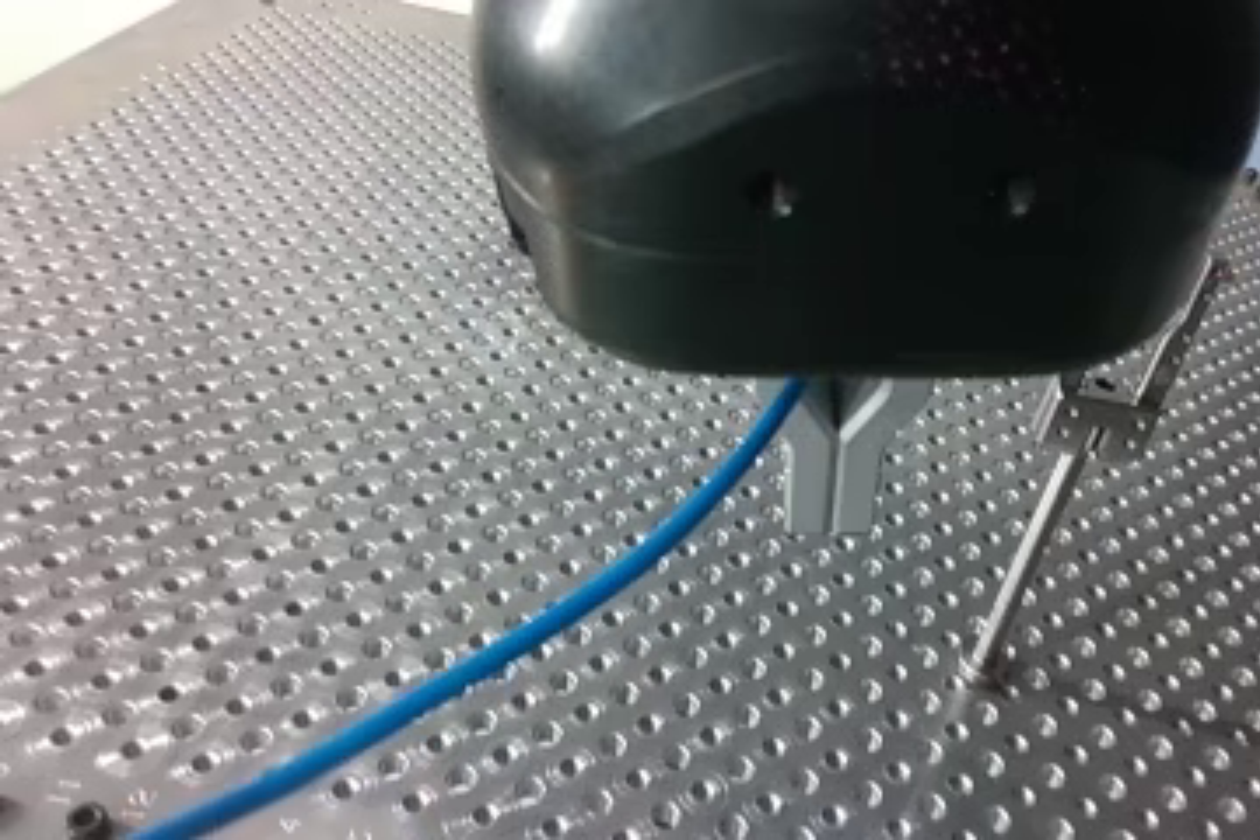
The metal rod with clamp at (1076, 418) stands 13.1 centimeters high.
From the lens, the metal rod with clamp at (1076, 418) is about 29.7 centimeters away.
